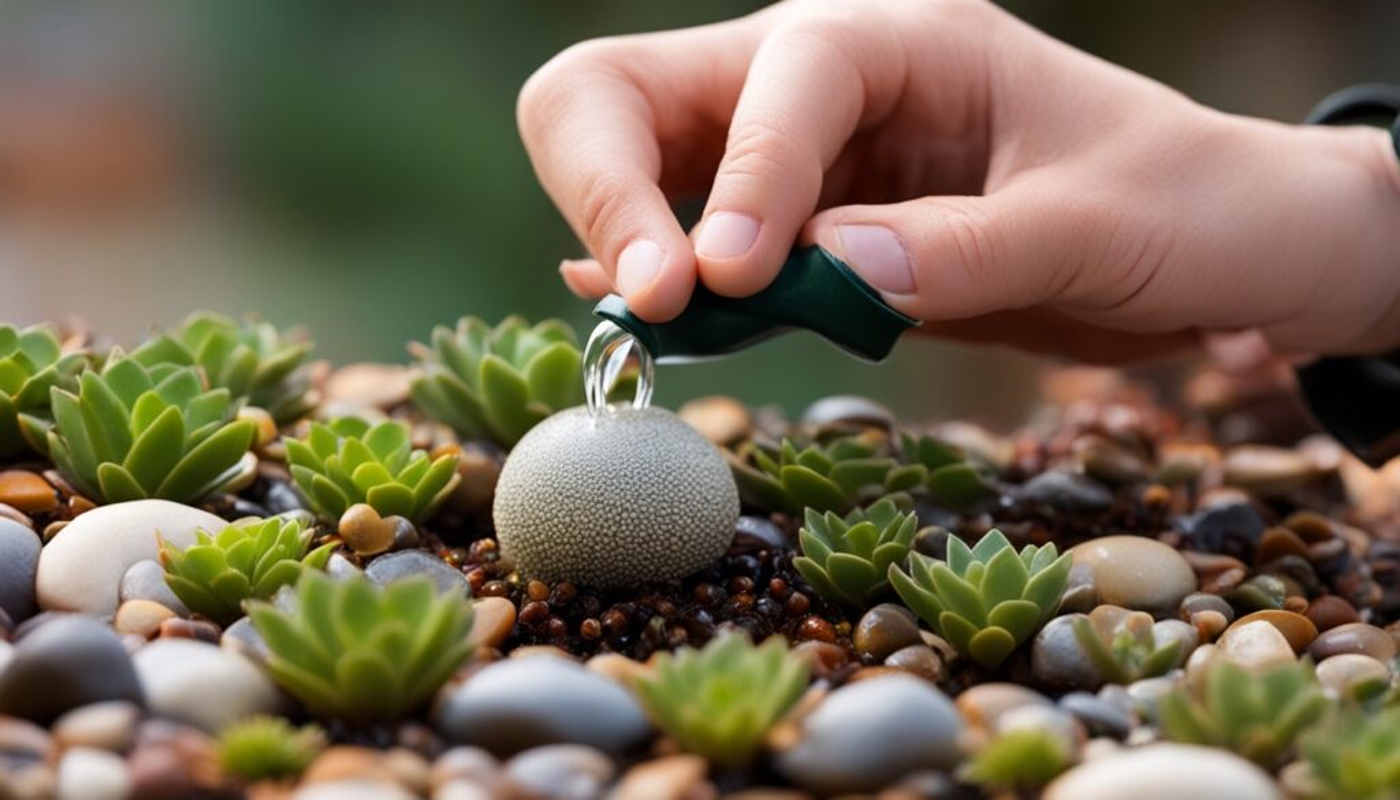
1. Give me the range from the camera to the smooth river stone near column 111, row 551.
About 14.0 inches.
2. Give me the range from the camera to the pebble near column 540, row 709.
About 11.8 inches.
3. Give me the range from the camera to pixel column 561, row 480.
About 14.2 inches.
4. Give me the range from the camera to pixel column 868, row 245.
About 14.7 inches.
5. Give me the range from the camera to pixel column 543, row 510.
About 14.2 inches.
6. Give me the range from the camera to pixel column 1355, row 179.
About 17.2 inches.
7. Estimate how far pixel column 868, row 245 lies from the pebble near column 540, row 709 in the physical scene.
About 4.5 inches.
